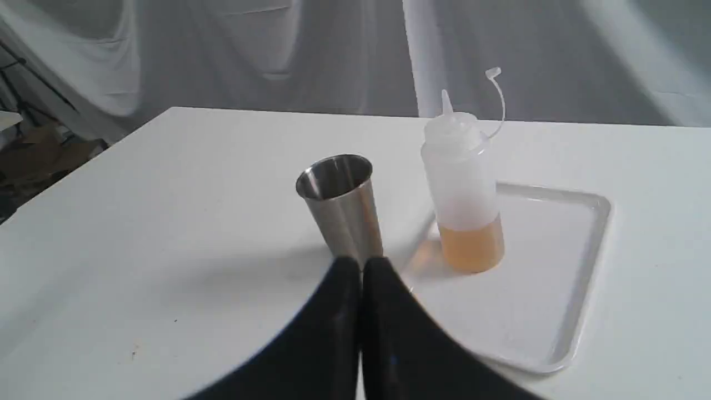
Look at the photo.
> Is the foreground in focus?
No, it's blurry.
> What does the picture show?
A metal cup and a squeeze bottle of amber liquid stand on a white table with a pale tray, with a dark gripper in the foreground.
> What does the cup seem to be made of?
Shiny metal, likely steel.
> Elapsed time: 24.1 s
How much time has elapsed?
24.1 seconds have elapsed.
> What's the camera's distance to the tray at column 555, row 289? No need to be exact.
about 529 mm
